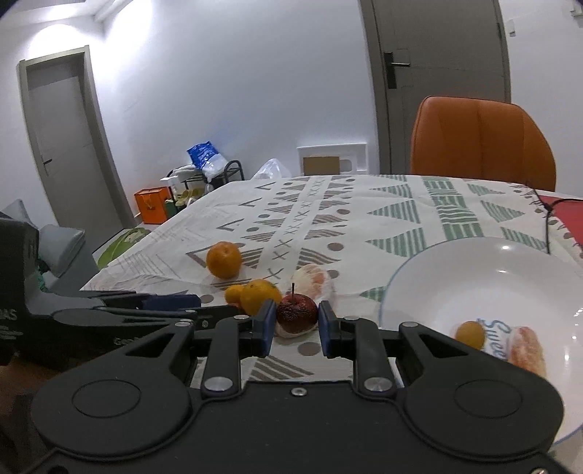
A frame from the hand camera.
Q1. Give me the depth of point (296, 187). Use a full sentence.
A1. Point (296, 187) appears at a camera distance of 51.9 cm.

Q2. Tell me how far it is between point (477, 343) and point (267, 372). Use a full sentence.
A2. The real-world distance between point (477, 343) and point (267, 372) is approximately 15.8 cm.

Q3. Of the small dark red apple at (296, 313) and the white bowl at (456, 277), which sits deeper in the scene? Use a full sentence.
A3. Depth comparison of the small dark red apple at (296, 313) and the white bowl at (456, 277): the farther is the white bowl.

Q4. Point (120, 258) and point (347, 237): which one is nearer to the camera? Use a full sentence.
A4. In the comparison between point (120, 258) and point (347, 237), the closer to the camera is point (347, 237).

Q5. What's the camera's distance to point (86, 170)? Use a full sentence.
A5. Along the camera's viewing axis, point (86, 170) is 193.3 cm out.

Q6. Tell me the distance between the camera and point (477, 343). Use a full sentence.
A6. In camera coordinates, point (477, 343) has a depth of 15.1 cm.

Q7. Give the depth of point (249, 139) relative to the camera. Use a full sentence.
A7. The photo places point (249, 139) at a depth of 183.0 cm.

